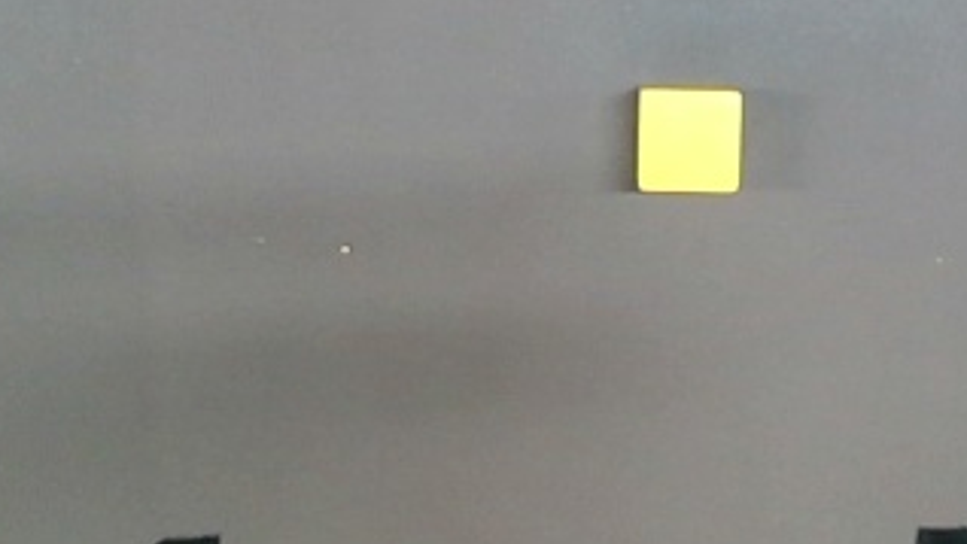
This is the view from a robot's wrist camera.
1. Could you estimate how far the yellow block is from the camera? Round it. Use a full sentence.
From where the picture was taken, the yellow block is about 57 cm away.
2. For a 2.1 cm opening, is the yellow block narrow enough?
no
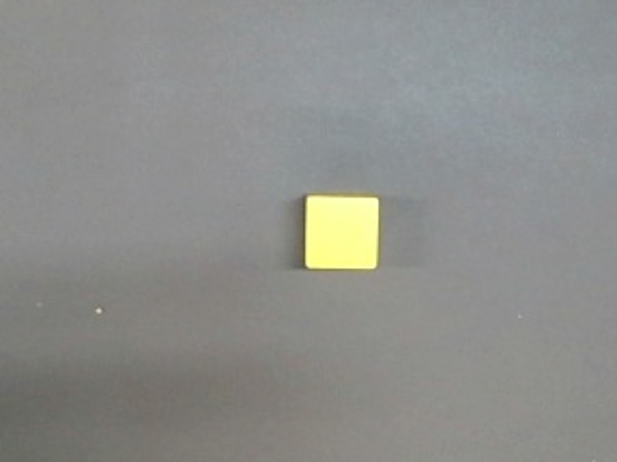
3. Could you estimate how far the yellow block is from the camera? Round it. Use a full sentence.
From where the picture was taken, the yellow block is about 57 cm away.
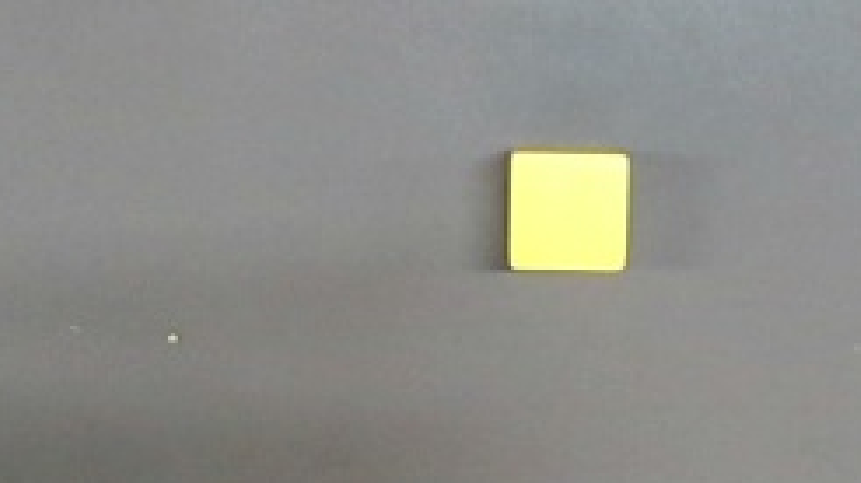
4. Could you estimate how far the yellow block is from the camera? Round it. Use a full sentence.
From where the picture was taken, the yellow block is about 57 cm away.
